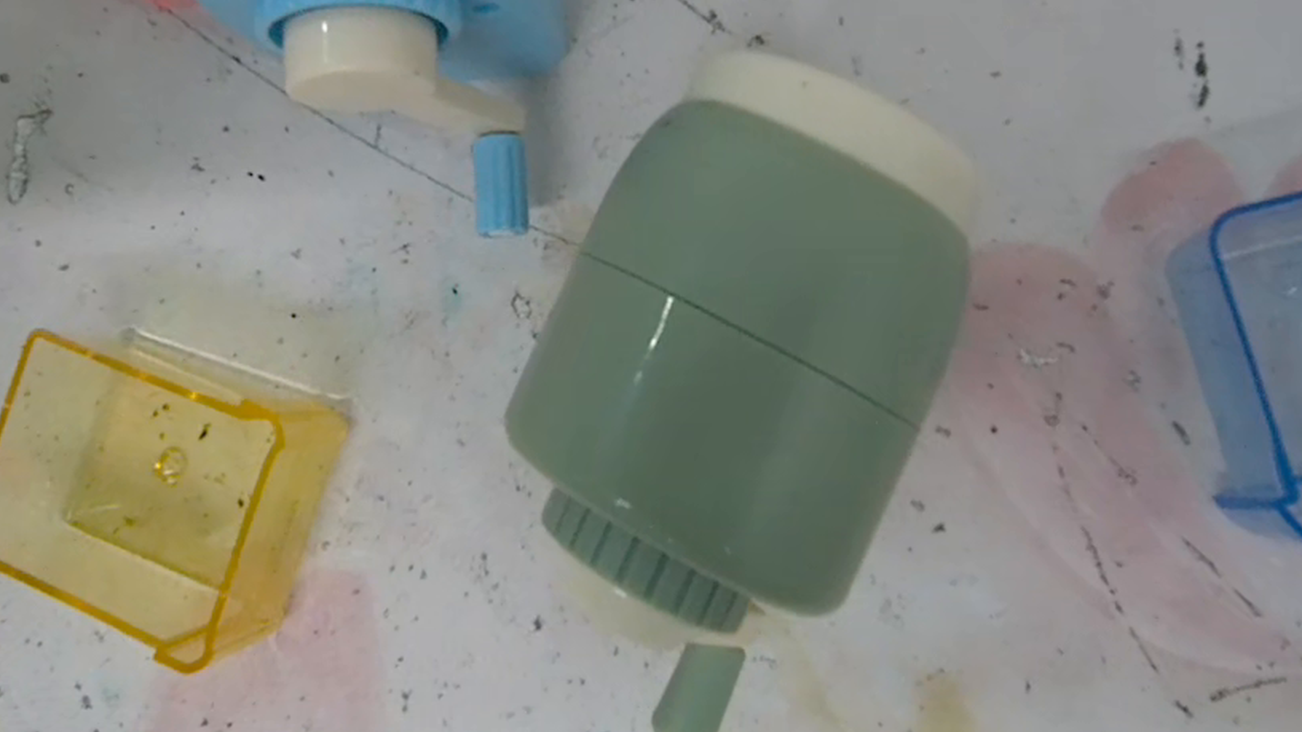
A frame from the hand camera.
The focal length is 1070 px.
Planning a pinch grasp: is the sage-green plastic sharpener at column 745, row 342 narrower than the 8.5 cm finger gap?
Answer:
Yes.
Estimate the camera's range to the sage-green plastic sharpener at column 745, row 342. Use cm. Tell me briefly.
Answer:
Approximately 14.2 cm.
